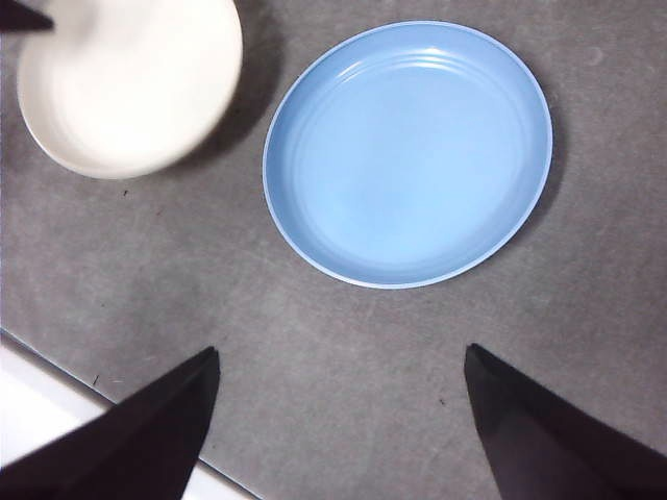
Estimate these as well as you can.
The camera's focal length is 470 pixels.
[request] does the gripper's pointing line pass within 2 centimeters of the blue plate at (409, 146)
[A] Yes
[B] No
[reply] B
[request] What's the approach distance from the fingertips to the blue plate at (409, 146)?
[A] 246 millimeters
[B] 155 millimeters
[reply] A
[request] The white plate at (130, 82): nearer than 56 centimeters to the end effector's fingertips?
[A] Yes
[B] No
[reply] A
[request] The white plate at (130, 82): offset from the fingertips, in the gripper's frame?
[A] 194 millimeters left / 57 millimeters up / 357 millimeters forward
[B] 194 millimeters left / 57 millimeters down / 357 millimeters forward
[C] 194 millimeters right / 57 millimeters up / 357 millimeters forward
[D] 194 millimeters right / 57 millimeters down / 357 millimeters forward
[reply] A
